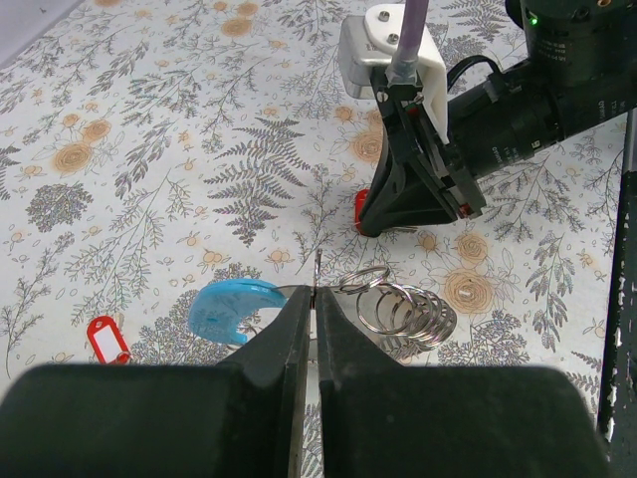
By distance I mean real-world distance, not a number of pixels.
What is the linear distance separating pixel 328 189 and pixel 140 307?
196 mm

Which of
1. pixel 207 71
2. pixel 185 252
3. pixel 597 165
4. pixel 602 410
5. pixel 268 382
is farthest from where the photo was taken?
pixel 207 71

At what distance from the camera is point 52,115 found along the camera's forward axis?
0.432 meters

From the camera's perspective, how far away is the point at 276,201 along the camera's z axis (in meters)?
0.367

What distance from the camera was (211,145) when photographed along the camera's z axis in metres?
0.402

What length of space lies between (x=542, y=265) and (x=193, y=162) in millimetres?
340

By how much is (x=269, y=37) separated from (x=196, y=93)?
0.410 ft

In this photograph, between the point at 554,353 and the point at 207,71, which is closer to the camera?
the point at 554,353

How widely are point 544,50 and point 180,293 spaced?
0.991 feet

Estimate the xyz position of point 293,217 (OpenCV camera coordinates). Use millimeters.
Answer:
(-26, -24, 357)

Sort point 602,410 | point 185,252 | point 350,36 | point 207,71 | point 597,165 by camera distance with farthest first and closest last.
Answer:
point 207,71 > point 597,165 > point 185,252 > point 602,410 > point 350,36

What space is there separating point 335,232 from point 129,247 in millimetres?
186

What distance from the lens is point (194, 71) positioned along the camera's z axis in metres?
0.459

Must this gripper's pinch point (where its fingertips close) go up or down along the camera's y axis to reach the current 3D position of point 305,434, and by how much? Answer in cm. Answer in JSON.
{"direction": "down", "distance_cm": 11.6}

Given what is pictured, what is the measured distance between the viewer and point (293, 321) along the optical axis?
0.345 feet

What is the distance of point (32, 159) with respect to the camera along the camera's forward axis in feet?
1.315

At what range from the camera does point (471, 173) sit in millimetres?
252

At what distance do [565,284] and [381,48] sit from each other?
25.3 centimetres

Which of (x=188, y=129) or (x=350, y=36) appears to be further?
(x=188, y=129)

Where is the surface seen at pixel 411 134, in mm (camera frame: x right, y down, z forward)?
(54, -65, 231)

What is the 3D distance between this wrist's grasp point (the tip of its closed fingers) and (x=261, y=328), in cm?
17.3

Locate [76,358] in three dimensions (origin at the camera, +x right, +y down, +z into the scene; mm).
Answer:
(-193, 90, 302)

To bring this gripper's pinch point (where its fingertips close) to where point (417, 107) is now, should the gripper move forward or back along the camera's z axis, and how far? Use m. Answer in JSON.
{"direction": "forward", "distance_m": 0.071}

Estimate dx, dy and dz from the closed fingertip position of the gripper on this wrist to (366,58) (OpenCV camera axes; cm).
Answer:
(2.6, -10.8, 3.6)

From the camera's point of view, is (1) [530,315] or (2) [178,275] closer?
(1) [530,315]

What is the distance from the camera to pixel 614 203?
0.355m

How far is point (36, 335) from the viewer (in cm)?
31.2
